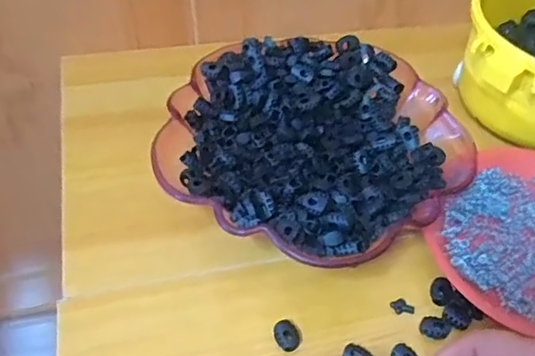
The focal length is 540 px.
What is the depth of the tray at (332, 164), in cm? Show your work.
Edges: (151, 150), (475, 150)
True span ≈ 28.0 cm
Apparent span = 475 - 151 = 324 px
Depth = focal length * true span / apparent span = 540 * 28.0 / 324 = 46.7 cm
